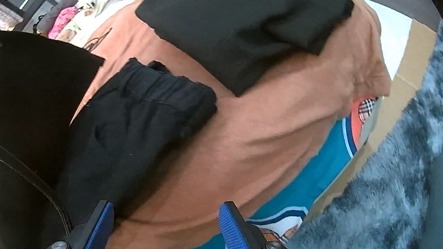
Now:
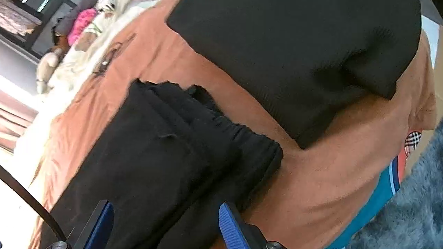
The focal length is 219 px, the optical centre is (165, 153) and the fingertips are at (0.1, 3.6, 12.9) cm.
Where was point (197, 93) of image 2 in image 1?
[155, 66]
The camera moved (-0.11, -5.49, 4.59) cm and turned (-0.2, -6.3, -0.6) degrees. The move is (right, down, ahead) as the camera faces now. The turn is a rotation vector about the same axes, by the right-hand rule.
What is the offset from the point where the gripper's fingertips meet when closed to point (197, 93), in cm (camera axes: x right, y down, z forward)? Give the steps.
Same point in image 1: (155, 66)
Lens distortion: too large to triangulate
Depth by eye ≈ 22.4 cm
Right of the camera ≈ 3.4 cm
Down from the camera ≈ -6.3 cm
Offset = (right, down, depth) - fingertips = (3.4, -6.3, 22.4) - (0.1, 3.6, 12.9) = (3.3, -9.9, 9.5) cm
Between the fingers? no
